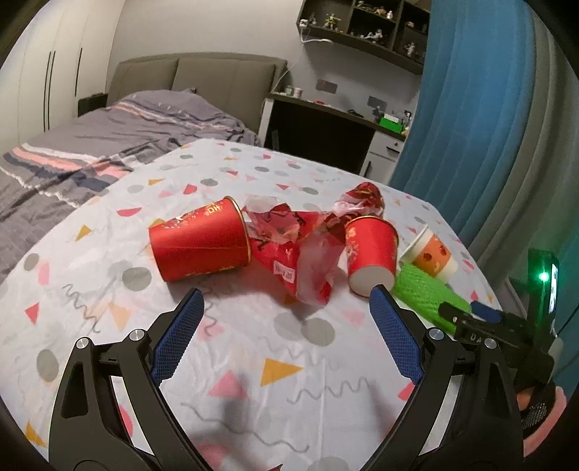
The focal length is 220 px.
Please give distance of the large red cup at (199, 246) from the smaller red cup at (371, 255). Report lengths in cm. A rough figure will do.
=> 17 centimeters
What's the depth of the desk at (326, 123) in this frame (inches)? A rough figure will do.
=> 54 inches
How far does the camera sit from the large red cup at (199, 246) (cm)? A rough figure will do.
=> 17 centimeters
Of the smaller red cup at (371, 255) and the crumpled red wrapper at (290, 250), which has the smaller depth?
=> The crumpled red wrapper
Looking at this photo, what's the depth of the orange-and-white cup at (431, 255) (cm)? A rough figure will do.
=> 25 centimeters
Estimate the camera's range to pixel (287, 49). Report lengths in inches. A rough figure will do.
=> 54 inches
